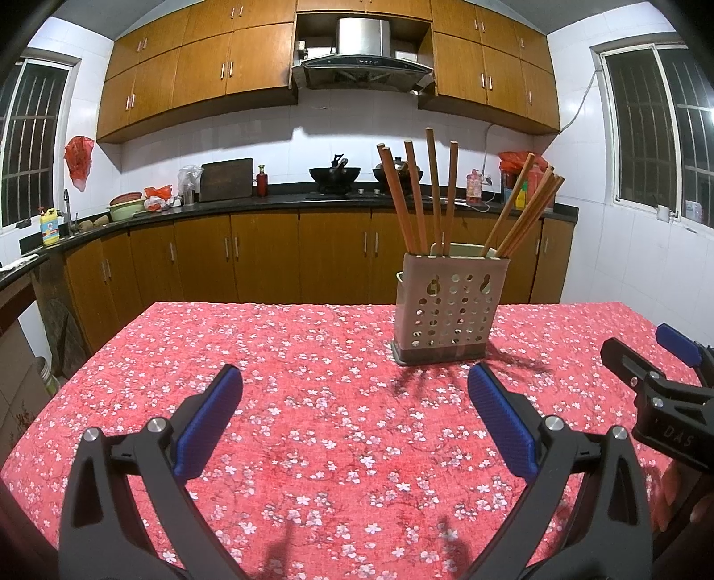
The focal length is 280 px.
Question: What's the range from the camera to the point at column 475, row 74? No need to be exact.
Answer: 126 cm

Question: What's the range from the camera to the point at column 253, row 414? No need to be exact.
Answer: 24 cm

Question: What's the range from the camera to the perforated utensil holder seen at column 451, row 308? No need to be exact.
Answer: 31 cm

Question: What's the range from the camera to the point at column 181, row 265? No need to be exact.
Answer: 136 cm

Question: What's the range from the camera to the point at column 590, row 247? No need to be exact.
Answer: 137 cm

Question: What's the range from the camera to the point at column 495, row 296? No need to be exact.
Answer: 31 cm

